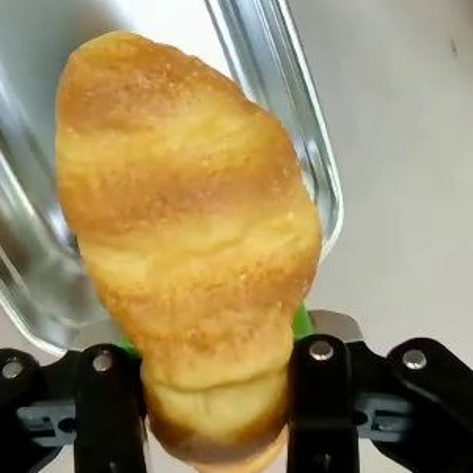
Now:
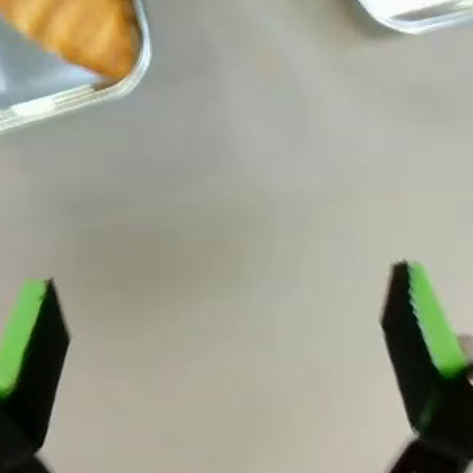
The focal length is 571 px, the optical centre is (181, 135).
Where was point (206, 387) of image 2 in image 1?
hidden
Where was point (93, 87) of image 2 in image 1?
hidden
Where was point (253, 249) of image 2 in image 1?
[393, 323]
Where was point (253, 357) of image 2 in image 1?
hidden
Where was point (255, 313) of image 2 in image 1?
hidden
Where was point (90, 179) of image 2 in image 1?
hidden
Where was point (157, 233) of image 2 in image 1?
hidden
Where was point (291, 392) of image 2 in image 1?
hidden
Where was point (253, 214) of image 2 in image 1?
[395, 293]
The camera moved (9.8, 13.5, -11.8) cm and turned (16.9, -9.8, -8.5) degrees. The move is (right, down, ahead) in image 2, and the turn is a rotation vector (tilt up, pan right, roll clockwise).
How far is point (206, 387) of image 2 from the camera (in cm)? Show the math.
Same point in image 1: hidden, so can't triangulate
Depth by eye: about 35.1 cm
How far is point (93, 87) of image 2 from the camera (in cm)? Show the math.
Same point in image 1: hidden, so can't triangulate
Depth by eye: about 34.1 cm
